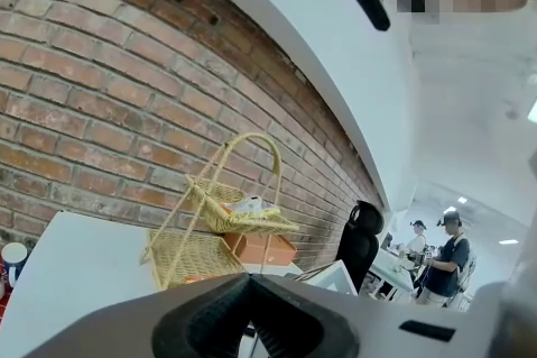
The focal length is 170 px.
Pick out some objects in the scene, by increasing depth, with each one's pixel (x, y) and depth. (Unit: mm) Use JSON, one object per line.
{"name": "yellow wicker basket", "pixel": [229, 198], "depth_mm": 394}
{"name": "yellow wicker basket", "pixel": [210, 256], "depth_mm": 434}
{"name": "orange box", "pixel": [249, 249], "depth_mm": 513}
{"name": "black office chair", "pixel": [359, 244], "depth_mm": 838}

